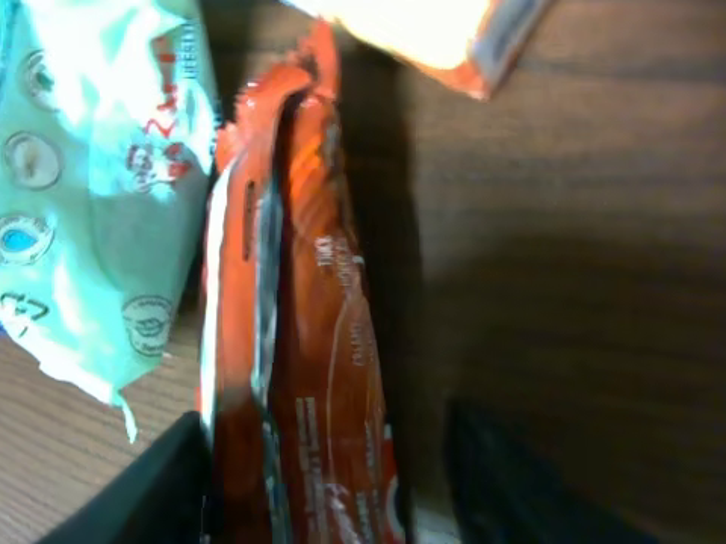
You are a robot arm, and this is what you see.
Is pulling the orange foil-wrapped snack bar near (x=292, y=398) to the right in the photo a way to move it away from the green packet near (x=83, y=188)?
yes

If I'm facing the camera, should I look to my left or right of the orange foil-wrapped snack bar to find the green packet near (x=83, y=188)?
right

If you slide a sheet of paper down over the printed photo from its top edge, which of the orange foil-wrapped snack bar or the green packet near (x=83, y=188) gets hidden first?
the green packet

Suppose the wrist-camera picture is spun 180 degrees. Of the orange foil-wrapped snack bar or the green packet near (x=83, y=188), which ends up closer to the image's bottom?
the green packet

